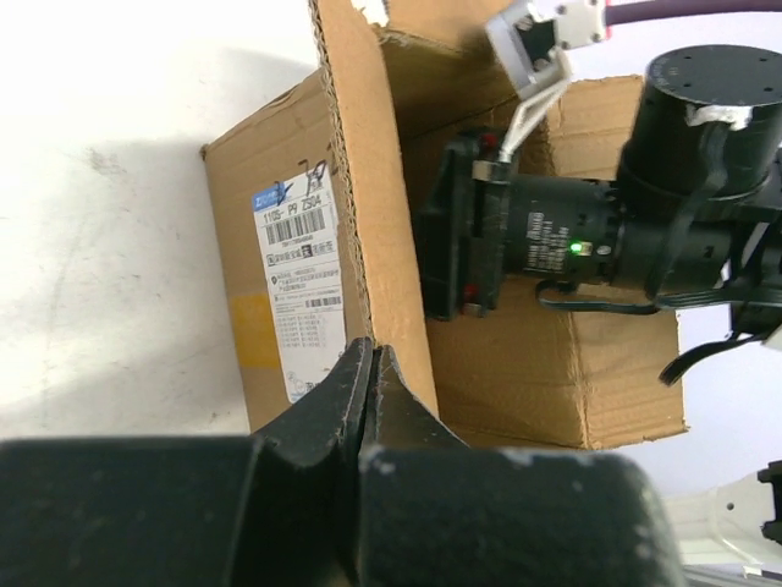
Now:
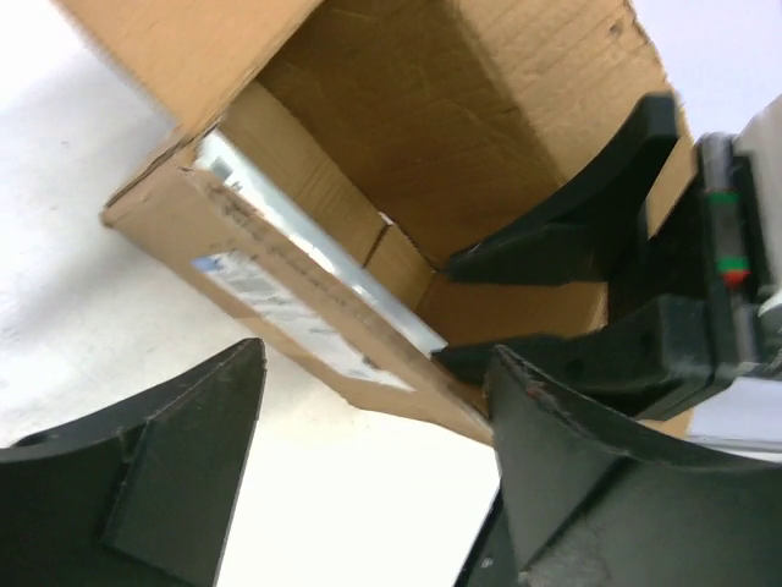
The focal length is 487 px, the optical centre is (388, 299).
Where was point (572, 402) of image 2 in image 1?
on the gripper
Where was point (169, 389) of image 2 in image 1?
on the gripper
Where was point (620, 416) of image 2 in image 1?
on the gripper
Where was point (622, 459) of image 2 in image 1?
on the gripper
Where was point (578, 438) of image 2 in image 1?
on the gripper
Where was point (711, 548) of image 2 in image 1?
on the gripper
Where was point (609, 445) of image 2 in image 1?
on the gripper
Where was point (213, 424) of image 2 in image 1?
on the gripper
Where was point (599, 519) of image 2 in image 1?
on the gripper
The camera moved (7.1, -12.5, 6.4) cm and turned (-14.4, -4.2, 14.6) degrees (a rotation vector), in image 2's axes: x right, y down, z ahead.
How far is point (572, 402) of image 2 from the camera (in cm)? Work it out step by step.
Same point in image 1: it moves with the camera, so can't triangulate
Depth ~ 9.6 cm
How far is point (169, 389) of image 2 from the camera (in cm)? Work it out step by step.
Same point in image 1: it moves with the camera, so can't triangulate
Depth ~ 10.3 cm
